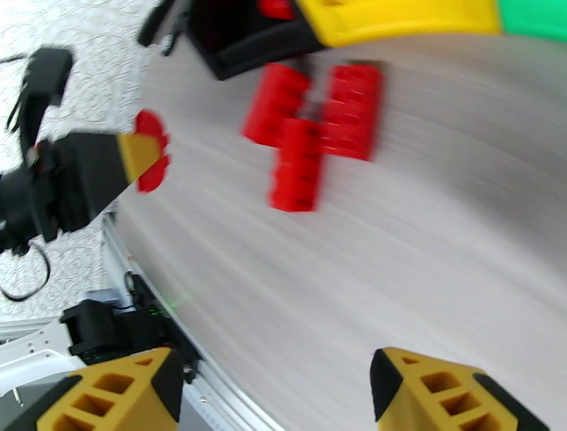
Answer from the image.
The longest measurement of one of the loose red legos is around 6.3 centimeters.
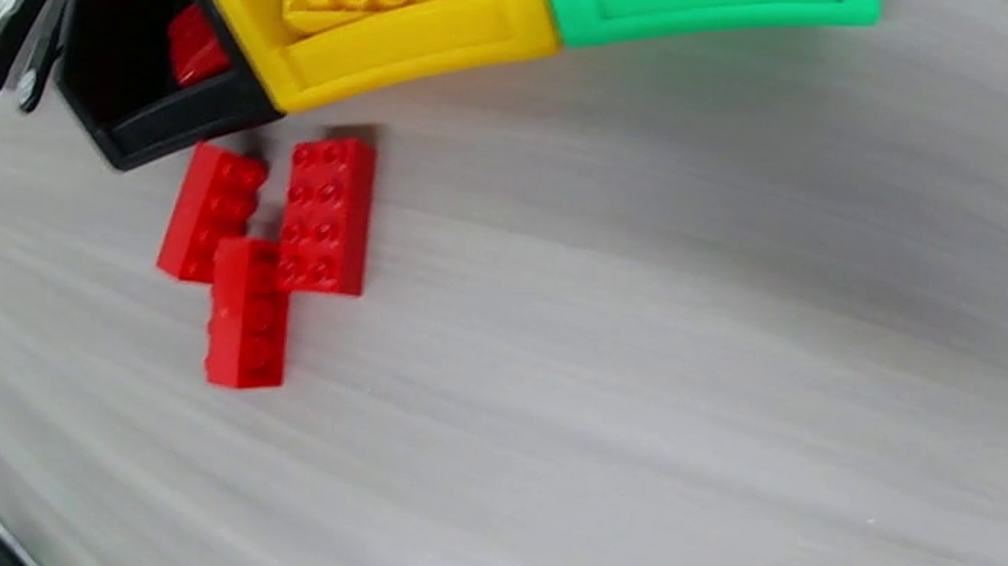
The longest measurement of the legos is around 6.2 centimeters.
